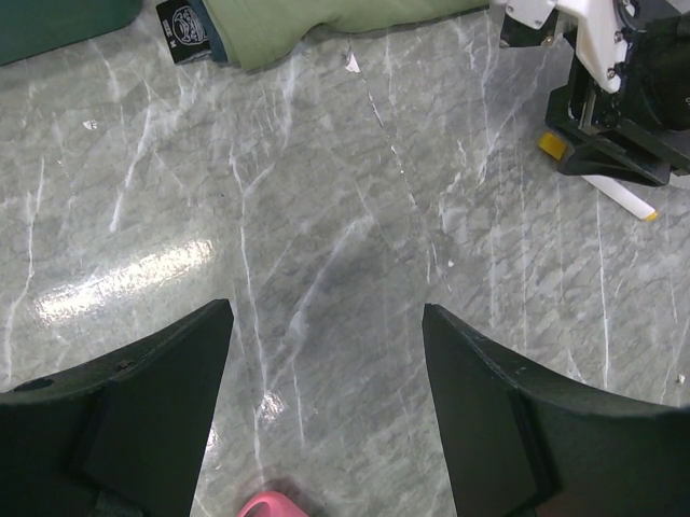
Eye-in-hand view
60 cm: is the spot at pixel column 611, row 339 farther than that from the camera? Yes or no?
No.
Which has the larger distance to the camera, the spot at pixel column 35, row 58 or the spot at pixel column 654, row 273? Reply in plain English.
That's the spot at pixel column 654, row 273.
Please tell me the depth of the spot at pixel column 514, row 306 as seen from the camera. Use centimeters. Reply in plain English.
Somewhere near 32.7 cm.
